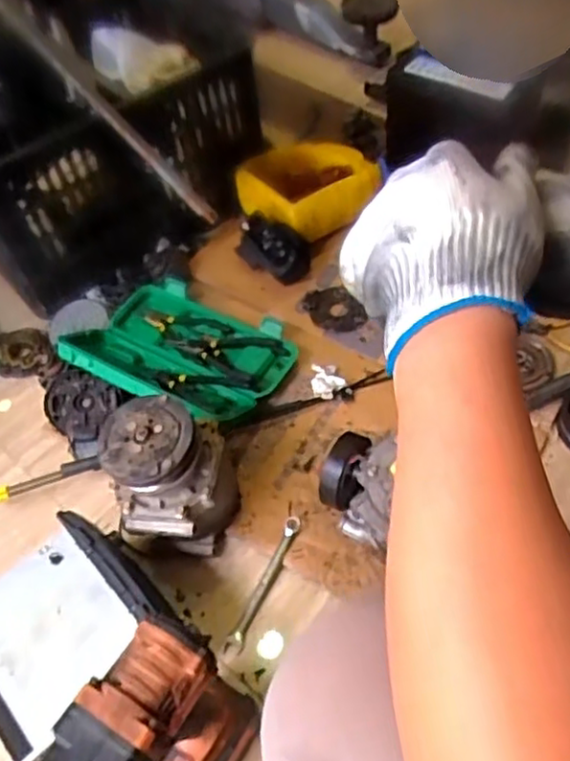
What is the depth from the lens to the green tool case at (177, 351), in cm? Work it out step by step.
Edges: (60, 335), (250, 411)
Physical size across the line of sight ≈ 30.3 cm
Apparent size = √((250 − 60)² + (411 − 335)²) = 205 px
Focal length ≈ 680 px
Depth = focal length × physical size ÷ apparent size = 680 × 30.3 ÷ 205 = 100.5 cm
